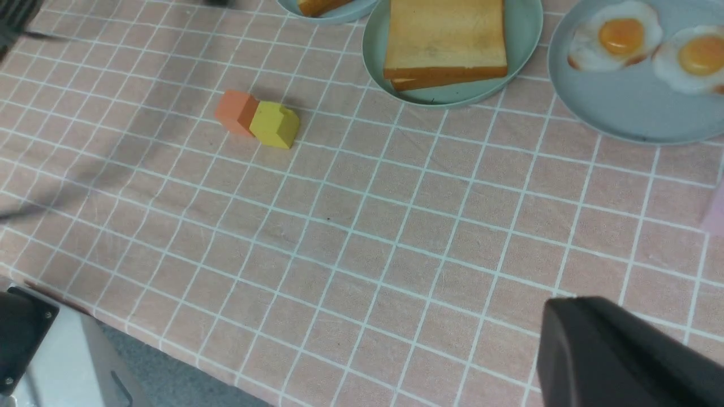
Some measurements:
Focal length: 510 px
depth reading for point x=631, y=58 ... 47 cm.
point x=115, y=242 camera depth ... 58 cm.
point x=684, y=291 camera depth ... 39 cm.
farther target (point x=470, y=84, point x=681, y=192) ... Point x=470, y=84.
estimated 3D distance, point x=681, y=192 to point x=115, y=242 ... 57 cm.
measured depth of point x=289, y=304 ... 49 cm.
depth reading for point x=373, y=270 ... 47 cm.
